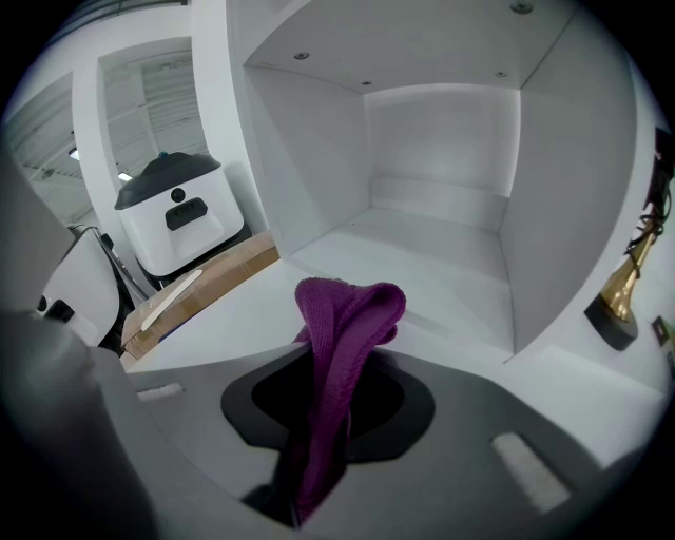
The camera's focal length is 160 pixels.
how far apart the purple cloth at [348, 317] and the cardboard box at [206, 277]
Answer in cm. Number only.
46.3

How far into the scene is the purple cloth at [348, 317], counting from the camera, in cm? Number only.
9.2

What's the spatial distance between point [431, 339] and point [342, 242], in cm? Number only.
16.1

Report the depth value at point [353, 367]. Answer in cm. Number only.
7.1

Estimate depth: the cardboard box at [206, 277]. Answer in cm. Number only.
37.2

